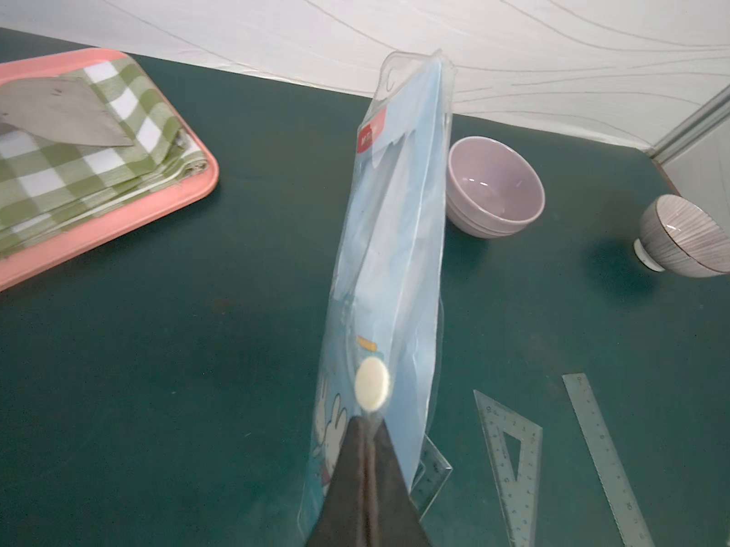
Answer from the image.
How far back from the lens is the metal spatula located at x=57, y=111?
About 0.267 m.
How far does the pink-rimmed tray located at x=49, y=256 lie from the point of view of this shot?
About 0.228 m.
How far from the grey striped bowl located at x=688, y=236 is the pink-rimmed tray located at x=49, y=256?
About 0.695 m.
What distance separates the spot at pixel x=170, y=210 from the camera?
About 0.269 m.
how far away is the spot at pixel x=100, y=214 from the pale purple bowl located at x=493, y=189
About 0.390 m.
